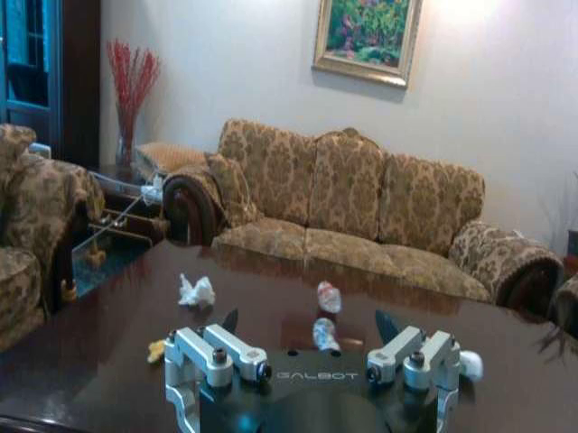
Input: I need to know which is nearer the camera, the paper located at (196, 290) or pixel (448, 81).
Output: paper located at (196, 290)
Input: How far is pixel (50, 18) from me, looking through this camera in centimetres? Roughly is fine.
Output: 198
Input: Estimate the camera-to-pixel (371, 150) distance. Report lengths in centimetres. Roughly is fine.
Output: 218
